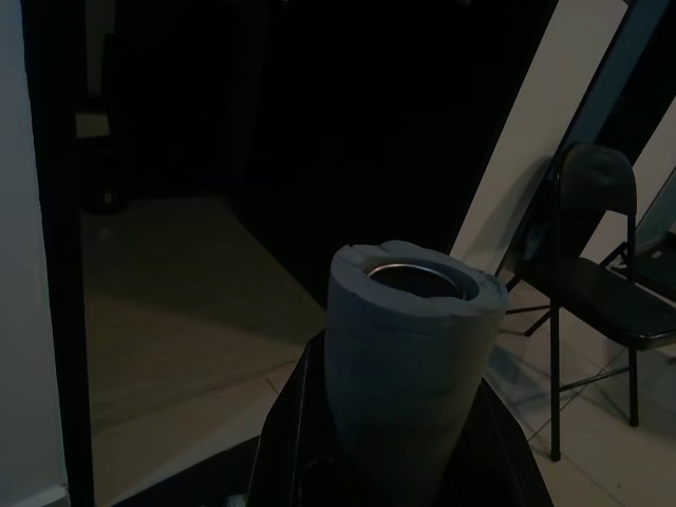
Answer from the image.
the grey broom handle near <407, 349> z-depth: 0.059 metres
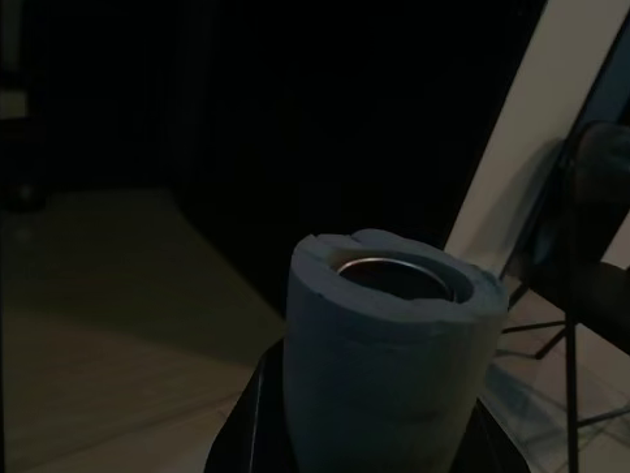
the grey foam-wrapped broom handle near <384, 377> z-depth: 0.059 metres
